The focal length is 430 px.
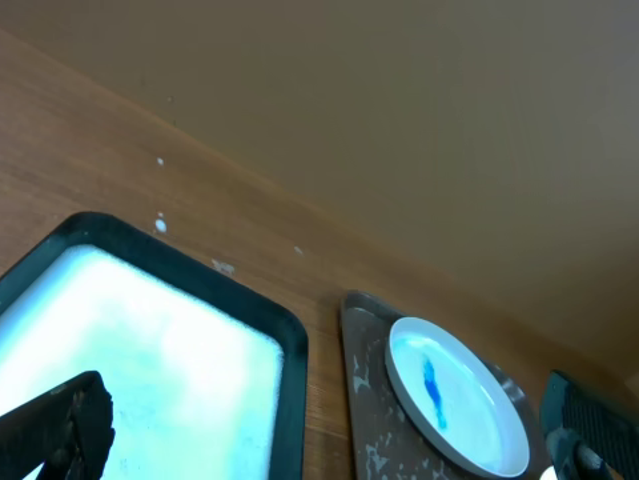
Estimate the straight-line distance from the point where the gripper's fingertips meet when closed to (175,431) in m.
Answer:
0.19

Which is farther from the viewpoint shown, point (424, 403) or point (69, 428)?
point (424, 403)

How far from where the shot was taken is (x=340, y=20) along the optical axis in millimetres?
512

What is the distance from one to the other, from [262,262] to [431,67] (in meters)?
0.33

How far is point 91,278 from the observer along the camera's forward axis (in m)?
0.29

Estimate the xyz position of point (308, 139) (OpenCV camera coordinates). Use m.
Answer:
(-0.015, -0.137, 0.592)

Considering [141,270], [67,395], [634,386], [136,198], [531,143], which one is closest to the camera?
[67,395]

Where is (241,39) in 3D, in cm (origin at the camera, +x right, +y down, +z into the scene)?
(-9.3, -24.0, 51.7)

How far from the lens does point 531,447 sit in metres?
0.48

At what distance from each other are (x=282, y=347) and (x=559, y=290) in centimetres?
63.7

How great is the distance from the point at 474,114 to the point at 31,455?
61.2 cm

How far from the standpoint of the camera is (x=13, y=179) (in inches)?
13.18

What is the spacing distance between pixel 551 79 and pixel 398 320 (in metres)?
0.38

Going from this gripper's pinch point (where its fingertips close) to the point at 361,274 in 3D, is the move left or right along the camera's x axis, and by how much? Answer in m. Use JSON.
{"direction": "right", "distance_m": 0.054}

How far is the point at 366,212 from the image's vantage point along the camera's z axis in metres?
0.66

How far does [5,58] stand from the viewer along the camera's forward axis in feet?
1.50

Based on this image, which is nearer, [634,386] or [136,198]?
[136,198]

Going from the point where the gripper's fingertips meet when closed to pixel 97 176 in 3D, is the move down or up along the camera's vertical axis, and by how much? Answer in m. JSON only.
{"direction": "up", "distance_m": 0.092}

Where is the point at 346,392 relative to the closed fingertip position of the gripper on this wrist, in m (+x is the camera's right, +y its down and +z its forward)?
(0.023, 0.098, 0.277)

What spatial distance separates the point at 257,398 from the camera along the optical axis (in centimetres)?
30.2

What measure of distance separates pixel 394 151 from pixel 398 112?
55 millimetres

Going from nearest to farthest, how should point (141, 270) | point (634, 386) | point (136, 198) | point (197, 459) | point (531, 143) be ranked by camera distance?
point (197, 459) < point (141, 270) < point (136, 198) < point (531, 143) < point (634, 386)

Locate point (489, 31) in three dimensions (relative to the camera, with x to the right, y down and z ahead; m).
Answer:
(0.210, -0.258, 0.527)

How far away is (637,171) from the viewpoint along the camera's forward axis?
650 millimetres

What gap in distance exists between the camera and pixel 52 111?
432mm

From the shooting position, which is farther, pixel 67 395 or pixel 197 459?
pixel 197 459

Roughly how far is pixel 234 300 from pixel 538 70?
1.621 ft
